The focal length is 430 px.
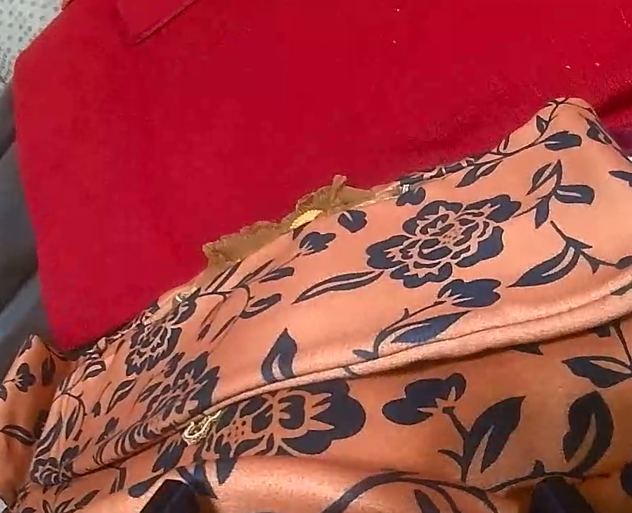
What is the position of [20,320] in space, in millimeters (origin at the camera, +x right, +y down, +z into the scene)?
(-547, 83, 664)

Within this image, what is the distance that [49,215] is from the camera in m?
0.468

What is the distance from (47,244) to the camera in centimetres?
45.9

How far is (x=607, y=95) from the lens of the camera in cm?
28.6

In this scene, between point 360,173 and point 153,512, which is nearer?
point 153,512

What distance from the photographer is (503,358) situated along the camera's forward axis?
0.446 ft

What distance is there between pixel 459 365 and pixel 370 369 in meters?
0.033

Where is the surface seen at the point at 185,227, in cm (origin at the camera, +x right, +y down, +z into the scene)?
(-12.7, -3.2, 41.4)

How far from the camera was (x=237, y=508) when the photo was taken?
10.7 cm

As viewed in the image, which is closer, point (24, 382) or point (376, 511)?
point (376, 511)

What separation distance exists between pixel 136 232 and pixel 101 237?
0.158 feet

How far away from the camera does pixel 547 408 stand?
114 millimetres

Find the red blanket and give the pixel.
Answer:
(351,73)

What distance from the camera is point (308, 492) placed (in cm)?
10.0

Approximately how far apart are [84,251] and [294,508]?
43.3 cm

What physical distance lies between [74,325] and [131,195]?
0.529 ft

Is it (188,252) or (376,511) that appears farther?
(188,252)

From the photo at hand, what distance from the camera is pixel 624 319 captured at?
0.121m
